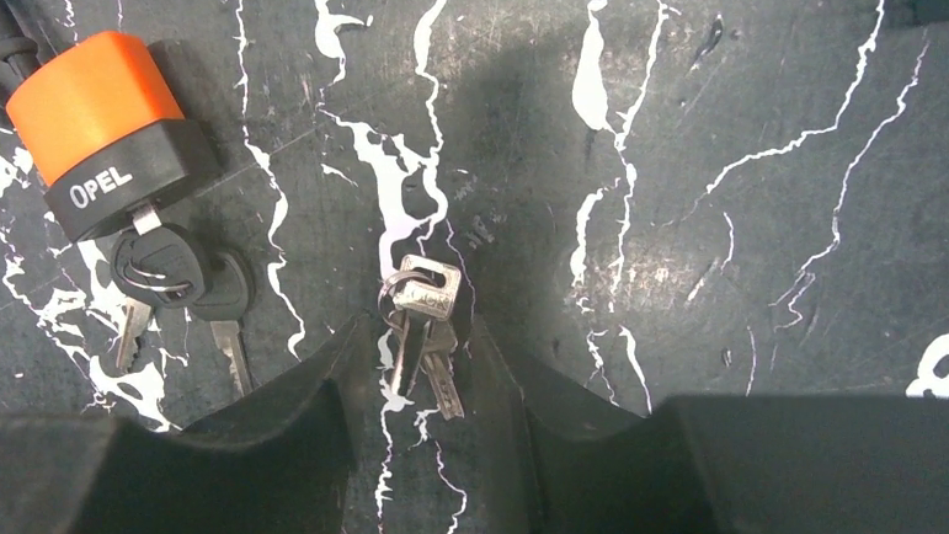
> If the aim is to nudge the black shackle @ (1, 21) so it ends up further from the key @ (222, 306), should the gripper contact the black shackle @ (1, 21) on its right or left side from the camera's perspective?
Right
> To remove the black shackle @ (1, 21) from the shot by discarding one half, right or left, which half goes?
Left
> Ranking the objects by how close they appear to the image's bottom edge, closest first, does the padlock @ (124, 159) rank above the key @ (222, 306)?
No
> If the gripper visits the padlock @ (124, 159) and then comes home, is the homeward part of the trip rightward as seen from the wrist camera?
Yes
